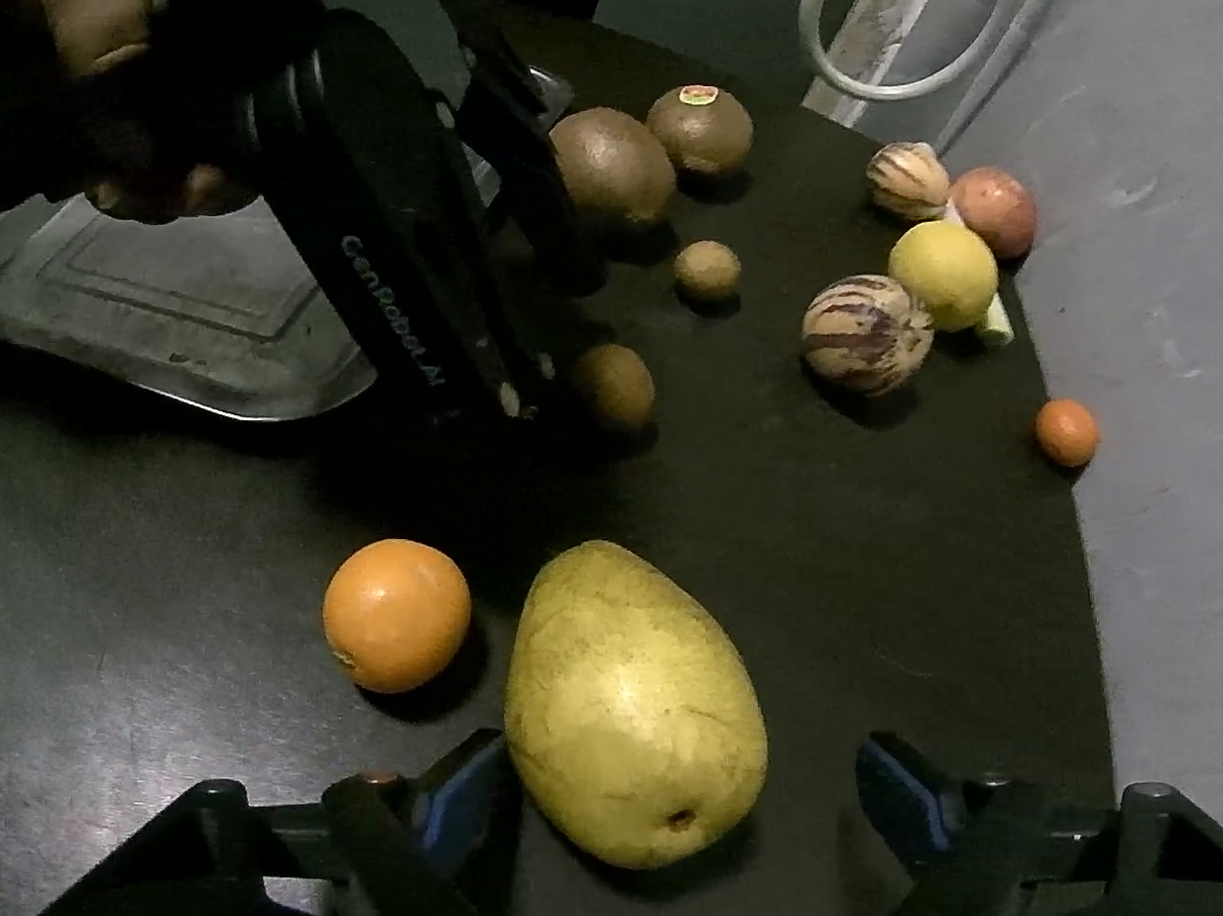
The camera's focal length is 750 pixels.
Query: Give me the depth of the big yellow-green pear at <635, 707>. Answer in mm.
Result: I'd estimate 136 millimetres.
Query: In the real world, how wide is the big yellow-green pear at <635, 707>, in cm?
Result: It measures about 5.3 centimetres.
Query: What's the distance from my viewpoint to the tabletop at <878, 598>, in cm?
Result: Around 25.0 centimetres.
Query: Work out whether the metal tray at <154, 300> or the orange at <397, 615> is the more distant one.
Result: It's the metal tray.
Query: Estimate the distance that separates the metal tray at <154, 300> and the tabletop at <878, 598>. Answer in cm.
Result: roughly 28.2 centimetres
